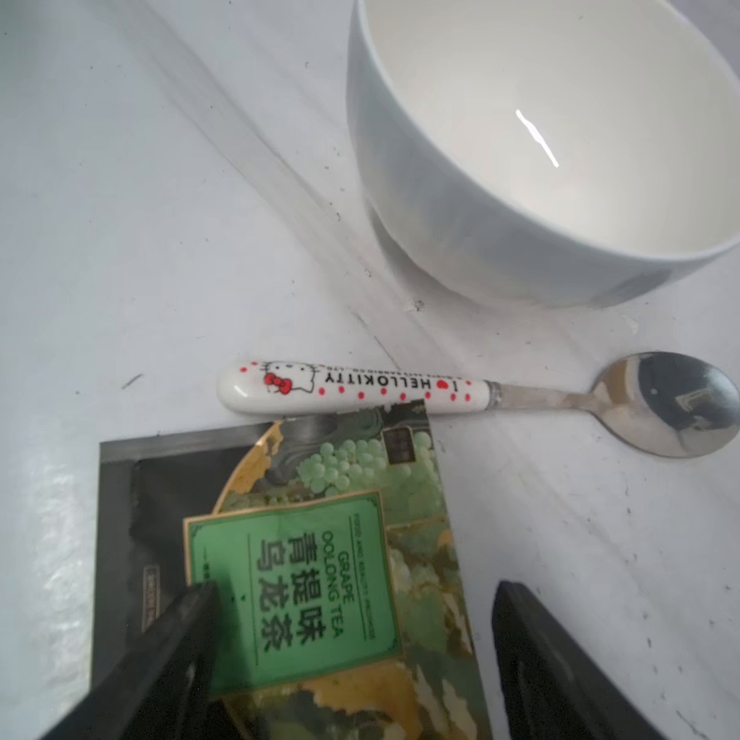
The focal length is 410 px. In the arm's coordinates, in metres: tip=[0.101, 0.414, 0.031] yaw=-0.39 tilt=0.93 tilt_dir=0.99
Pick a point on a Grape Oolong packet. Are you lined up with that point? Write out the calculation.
Grape Oolong packet: at (293, 546)
Spot straight below the gripper: (354, 605)
Offset right in the picture ≈ -0.015 m
Offset up in the picture ≈ 0.012 m
Picture right, in the arm's axes = (cos(yaw), sin(yaw)) = (cos(-0.39), sin(-0.39)) = (0.925, -0.380)
Picture up, in the arm's axes = (-sin(yaw), cos(yaw)) = (0.380, 0.925)
Move = offset right * picture right + offset up * picture up = -0.015 * (0.925, -0.380) + 0.012 * (0.380, 0.925) = (-0.009, 0.017) m
New position = tip + move = (0.101, 0.414) + (-0.009, 0.017) = (0.092, 0.431) m
Length of the move = sqrt((-0.009)^2 + 0.017^2) = 0.019 m
Lined up (within 0.02 m)? 0.019 < 0.02, so yes
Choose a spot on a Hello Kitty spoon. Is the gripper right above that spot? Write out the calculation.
Hello Kitty spoon: at (356, 386)
Spot straight below the gripper: (354, 605)
Offset right in the picture ≈ 0.000 m
Offset up in the picture ≈ 0.053 m
Picture right, in the arm's axes = (cos(yaw), sin(yaw)) = (cos(-0.39), sin(-0.39)) = (0.925, -0.380)
Picture up, in the arm's axes = (-sin(yaw), cos(yaw)) = (0.380, 0.925)
Move = offset right * picture right + offset up * picture up = 0.000 * (0.925, -0.380) + 0.053 * (0.380, 0.925) = (0.020, 0.049) m
New position = tip + move = (0.101, 0.414) + (0.020, 0.049) = (0.121, 0.463) m
Length of the move = sqrt(0.020^2 + 0.049^2) = 0.053 m
Lined up (within 0.02 m)? 0.053 >= 0.02, so no
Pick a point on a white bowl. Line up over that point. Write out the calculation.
White bowl: at (422, 224)
Spot straight below the gripper: (354, 605)
Offset right in the picture ≈ 0.009 m
Offset up in the picture ≈ 0.079 m
Picture right, in the arm's axes = (cos(yaw), sin(yaw)) = (cos(-0.39), sin(-0.39)) = (0.925, -0.380)
Picture up, in the arm's axes = (-sin(yaw), cos(yaw)) = (0.380, 0.925)
Move = offset right * picture right + offset up * picture up = 0.009 * (0.925, -0.380) + 0.079 * (0.380, 0.925) = (0.038, 0.070) m
New position = tip + move = (0.101, 0.414) + (0.038, 0.070) = (0.139, 0.484) m
Length of the move = sqrt(0.038^2 + 0.070^2) = 0.080 m
Lined up before moving (within 0.02 m)? 0.080 >= 0.02, so no
